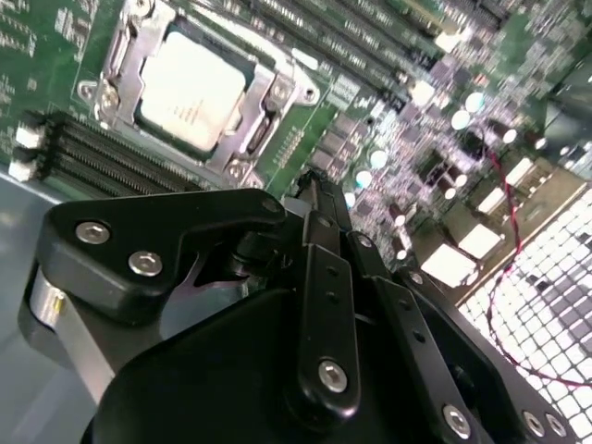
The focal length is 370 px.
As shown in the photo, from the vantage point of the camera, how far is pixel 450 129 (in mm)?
181

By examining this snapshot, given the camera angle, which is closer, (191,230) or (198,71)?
(191,230)

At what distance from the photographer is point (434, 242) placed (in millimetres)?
187

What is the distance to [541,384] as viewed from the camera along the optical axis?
11.09 inches

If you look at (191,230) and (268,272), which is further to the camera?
(268,272)

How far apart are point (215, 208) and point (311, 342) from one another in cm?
4.8

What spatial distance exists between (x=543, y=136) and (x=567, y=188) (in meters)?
0.028

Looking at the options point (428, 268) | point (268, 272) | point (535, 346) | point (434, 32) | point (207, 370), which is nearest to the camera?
point (207, 370)

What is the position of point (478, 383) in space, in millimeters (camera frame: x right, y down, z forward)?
(47, 42, 93)

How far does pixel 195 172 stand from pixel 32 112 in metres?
0.080

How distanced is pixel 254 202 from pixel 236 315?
0.145 ft

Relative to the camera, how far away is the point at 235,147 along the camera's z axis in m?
0.184

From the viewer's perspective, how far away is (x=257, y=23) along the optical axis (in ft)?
0.528

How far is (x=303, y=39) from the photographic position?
0.536 feet

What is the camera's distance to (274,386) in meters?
0.066

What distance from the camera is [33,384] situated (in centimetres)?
13.2

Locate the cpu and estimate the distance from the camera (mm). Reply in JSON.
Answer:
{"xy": [190, 88], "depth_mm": 170}

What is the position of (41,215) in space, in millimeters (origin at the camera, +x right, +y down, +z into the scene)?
(-134, -2, 192)
